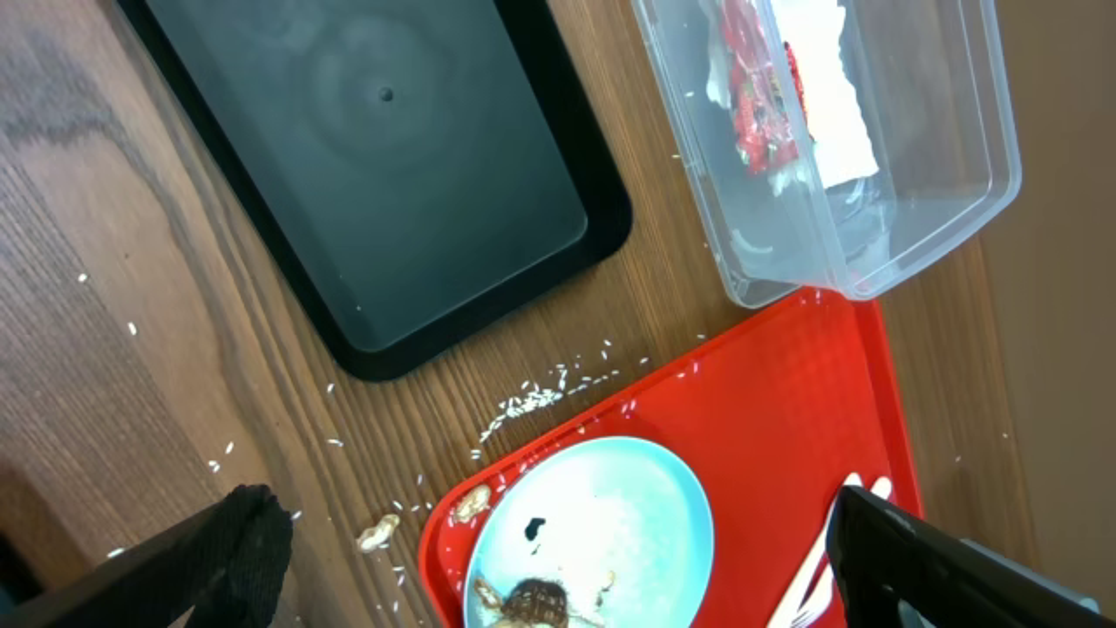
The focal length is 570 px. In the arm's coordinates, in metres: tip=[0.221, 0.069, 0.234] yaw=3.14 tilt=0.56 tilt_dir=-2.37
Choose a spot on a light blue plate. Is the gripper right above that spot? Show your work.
Light blue plate: pixel (614, 491)
Spot straight below the gripper: (376, 342)
Gap right in the image: about 0.153 m
Gap up in the image: about -0.107 m
Image right, in the arm's axes = (cos(yaw), sin(yaw)) = (cos(3.14), sin(3.14)) = (-1.000, 0.002)
Image up, in the arm's axes = (-sin(yaw), cos(yaw)) = (-0.002, -1.000)
Move = gap right * image right + gap up * image up = 0.153 * (-1.000, 0.002) + (-0.107) * (-0.002, -1.000) = (-0.153, 0.107) m
New position = tip + move = (0.221, 0.069) + (-0.153, 0.107) = (0.068, 0.176) m
Distance to move = sqrt((-0.153)^2 + 0.107^2) = 0.187 m
Lined up (within 0.02 m)? 0.187 >= 0.02, so no
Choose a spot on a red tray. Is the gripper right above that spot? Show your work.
Red tray: pixel (773, 409)
Spot straight below the gripper: (376, 342)
Gap right in the image: about 0.300 m
Gap up in the image: about -0.065 m
Image right, in the arm's axes = (cos(yaw), sin(yaw)) = (cos(3.14), sin(3.14)) = (-1.000, 0.002)
Image up, in the arm's axes = (-sin(yaw), cos(yaw)) = (-0.002, -1.000)
Move = gap right * image right + gap up * image up = 0.300 * (-1.000, 0.002) + (-0.065) * (-0.002, -1.000) = (-0.300, 0.066) m
New position = tip + move = (0.221, 0.069) + (-0.300, 0.066) = (-0.079, 0.135) m
Distance to move = sqrt((-0.300)^2 + 0.066^2) = 0.307 m
Lined up (within 0.02 m)? 0.307 >= 0.02, so no
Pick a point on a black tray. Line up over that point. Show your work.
Black tray: pixel (393, 119)
Spot straight below the gripper: (376, 342)
Gap right in the image: about 0.010 m
Gap up in the image: about 0.126 m
Image right, in the arm's axes = (cos(yaw), sin(yaw)) = (cos(3.14), sin(3.14)) = (-1.000, 0.002)
Image up, in the arm's axes = (-sin(yaw), cos(yaw)) = (-0.002, -1.000)
Move = gap right * image right + gap up * image up = 0.010 * (-1.000, 0.002) + 0.126 * (-0.002, -1.000) = (-0.010, -0.126) m
New position = tip + move = (0.221, 0.069) + (-0.010, -0.126) = (0.211, -0.057) m
Distance to move = sqrt((-0.010)^2 + (-0.126)^2) = 0.126 m
Lined up to begin with (within 0.02 m)? 0.126 >= 0.02, so no
